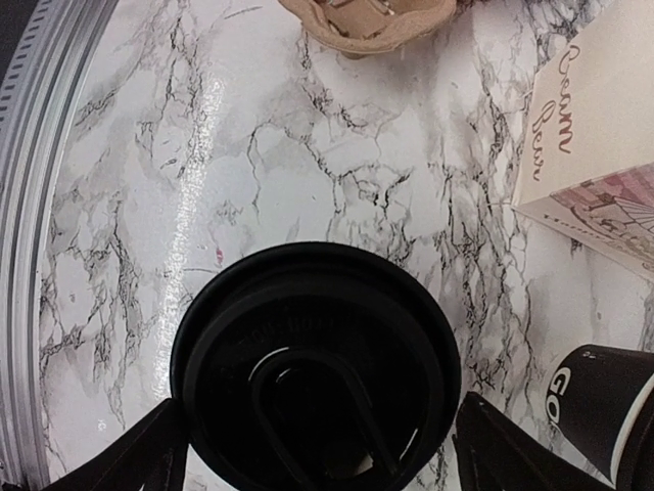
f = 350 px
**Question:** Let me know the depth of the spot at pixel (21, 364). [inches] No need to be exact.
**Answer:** Approx. 8 inches.

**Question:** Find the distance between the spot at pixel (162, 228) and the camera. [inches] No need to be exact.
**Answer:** Approx. 8 inches.

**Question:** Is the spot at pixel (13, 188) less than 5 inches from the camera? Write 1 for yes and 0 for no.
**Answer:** 0

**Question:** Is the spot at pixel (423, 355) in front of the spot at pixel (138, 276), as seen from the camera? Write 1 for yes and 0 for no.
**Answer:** 1

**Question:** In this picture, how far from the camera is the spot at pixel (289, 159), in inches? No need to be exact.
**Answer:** Approx. 8 inches.

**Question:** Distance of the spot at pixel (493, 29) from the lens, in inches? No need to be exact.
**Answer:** Approx. 8 inches.

